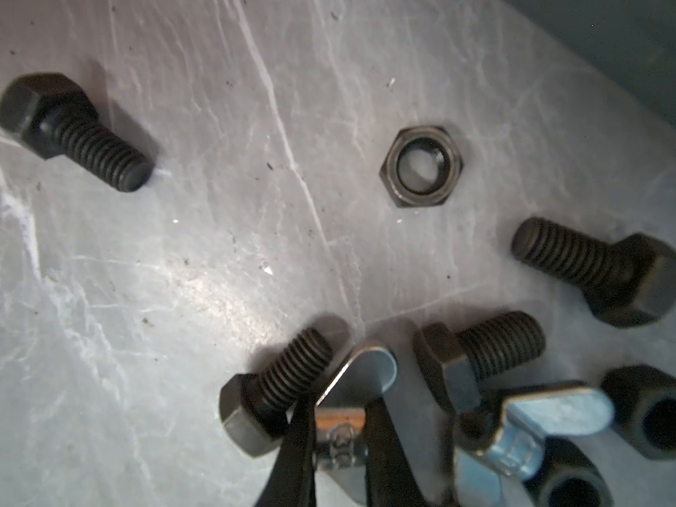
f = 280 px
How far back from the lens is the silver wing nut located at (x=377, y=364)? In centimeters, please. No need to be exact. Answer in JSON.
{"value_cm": 8}

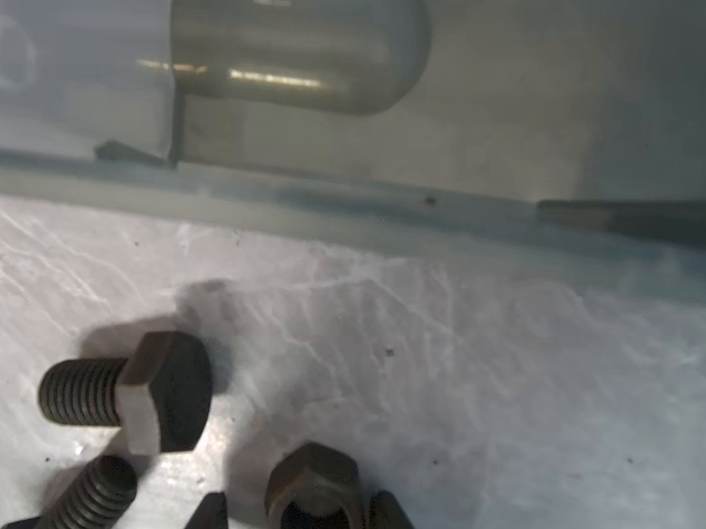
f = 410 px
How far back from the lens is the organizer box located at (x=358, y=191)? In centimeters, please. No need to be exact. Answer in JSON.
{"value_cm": 9}

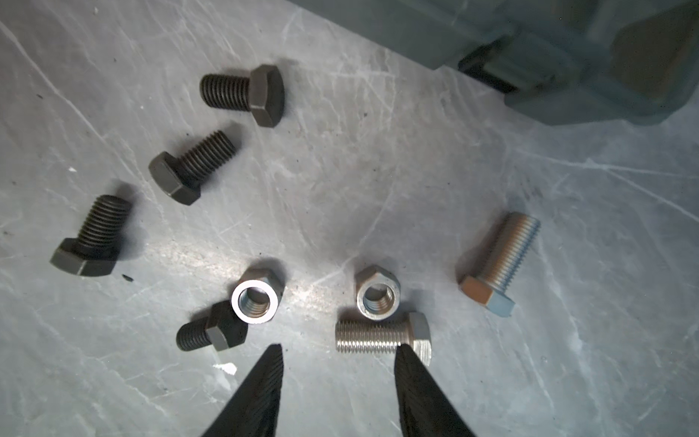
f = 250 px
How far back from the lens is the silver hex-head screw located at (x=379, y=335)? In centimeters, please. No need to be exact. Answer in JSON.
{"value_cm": 14}

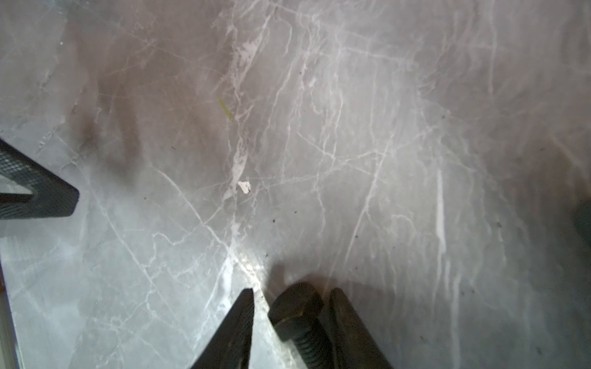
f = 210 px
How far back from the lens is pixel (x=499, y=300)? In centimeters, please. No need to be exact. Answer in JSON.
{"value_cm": 9}

